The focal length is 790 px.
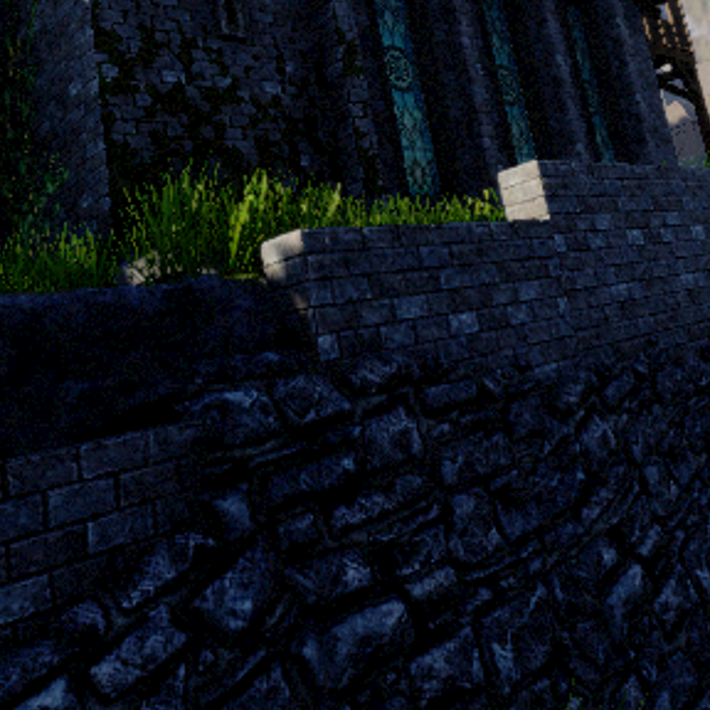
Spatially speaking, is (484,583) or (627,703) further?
(627,703)

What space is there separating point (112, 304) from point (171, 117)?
5900 millimetres

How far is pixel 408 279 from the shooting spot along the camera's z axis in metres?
6.13

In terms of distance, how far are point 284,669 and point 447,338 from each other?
2.65m

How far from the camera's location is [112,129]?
9.55 meters

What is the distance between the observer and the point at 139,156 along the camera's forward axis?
9751mm

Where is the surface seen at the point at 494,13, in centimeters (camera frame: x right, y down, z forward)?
(285, -697, 1499)

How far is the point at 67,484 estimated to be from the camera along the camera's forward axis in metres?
4.40

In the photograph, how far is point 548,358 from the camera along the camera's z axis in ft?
23.4

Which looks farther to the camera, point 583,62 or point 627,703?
point 583,62

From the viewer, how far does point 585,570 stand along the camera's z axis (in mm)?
6627

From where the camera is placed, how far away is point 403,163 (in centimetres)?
1230

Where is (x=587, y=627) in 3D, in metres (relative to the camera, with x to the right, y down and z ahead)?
(1.75, 1.95, 6.44)

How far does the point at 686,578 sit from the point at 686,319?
2.87 meters

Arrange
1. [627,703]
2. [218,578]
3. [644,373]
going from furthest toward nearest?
[644,373] → [627,703] → [218,578]

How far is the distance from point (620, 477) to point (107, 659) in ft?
15.2

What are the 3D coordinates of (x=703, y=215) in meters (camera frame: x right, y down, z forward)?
(4.35, -1.75, 9.54)

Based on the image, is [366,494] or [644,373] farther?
[644,373]

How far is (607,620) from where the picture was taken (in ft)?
21.7

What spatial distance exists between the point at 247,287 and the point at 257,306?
1.06 feet

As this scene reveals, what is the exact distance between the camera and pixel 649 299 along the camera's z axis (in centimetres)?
840

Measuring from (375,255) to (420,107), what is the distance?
819 cm

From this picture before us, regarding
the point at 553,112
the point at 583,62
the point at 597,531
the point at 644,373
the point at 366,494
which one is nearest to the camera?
the point at 366,494
